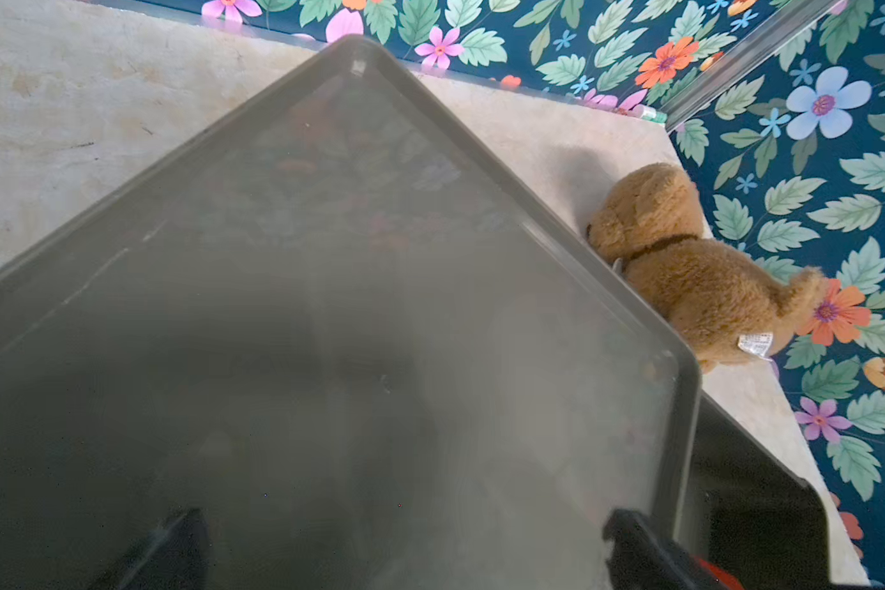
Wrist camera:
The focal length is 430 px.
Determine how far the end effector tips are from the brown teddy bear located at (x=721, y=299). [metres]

0.425 m

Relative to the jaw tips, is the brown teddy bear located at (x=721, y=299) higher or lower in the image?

higher

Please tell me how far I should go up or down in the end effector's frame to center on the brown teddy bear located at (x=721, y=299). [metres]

0.101 m down

